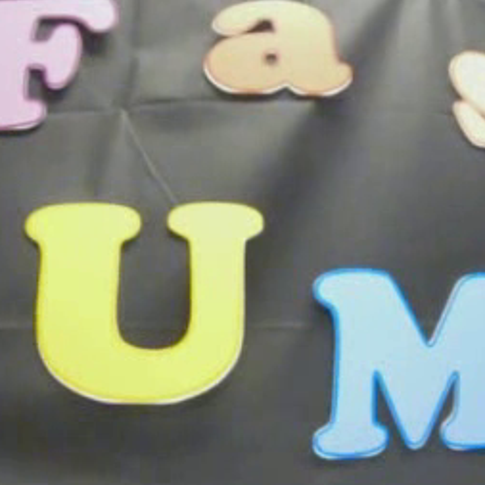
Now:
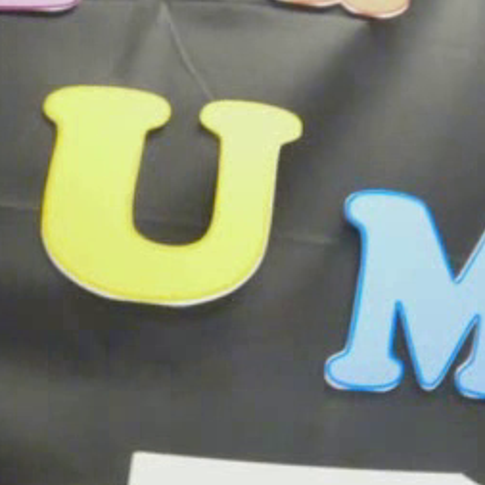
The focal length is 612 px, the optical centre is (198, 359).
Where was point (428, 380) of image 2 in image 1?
[414, 439]
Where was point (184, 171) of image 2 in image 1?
[160, 276]
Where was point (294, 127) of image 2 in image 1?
[256, 221]
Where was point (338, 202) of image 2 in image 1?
[307, 285]
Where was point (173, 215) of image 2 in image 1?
[155, 320]
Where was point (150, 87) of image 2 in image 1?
[119, 198]
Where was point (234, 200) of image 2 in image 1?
[208, 299]
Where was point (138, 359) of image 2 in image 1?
[140, 452]
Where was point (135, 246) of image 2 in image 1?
[123, 353]
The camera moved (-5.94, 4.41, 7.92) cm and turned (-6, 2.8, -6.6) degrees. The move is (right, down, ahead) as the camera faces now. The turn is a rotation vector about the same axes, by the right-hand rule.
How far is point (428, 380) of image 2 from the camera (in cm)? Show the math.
Match in image 1: (414, 439)
Lens distortion: too large to triangulate
Depth by eye ≈ 85.9 cm
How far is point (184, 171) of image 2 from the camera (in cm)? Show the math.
Match in image 1: (160, 276)
Lens distortion: too large to triangulate
Depth by eye ≈ 80.5 cm
